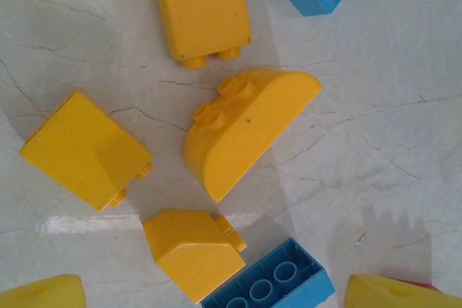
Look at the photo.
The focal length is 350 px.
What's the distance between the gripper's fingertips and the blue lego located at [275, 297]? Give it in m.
0.098
